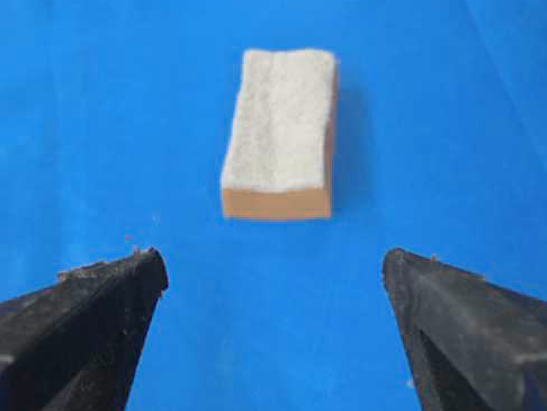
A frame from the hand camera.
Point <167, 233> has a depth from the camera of 401 mm.
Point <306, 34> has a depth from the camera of 486 mm.
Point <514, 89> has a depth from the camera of 437 mm.
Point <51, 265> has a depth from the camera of 396 mm.
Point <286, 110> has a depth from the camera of 411 mm.
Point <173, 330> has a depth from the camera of 365 mm.
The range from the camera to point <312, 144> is 391 mm.
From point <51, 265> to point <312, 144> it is 155 mm.
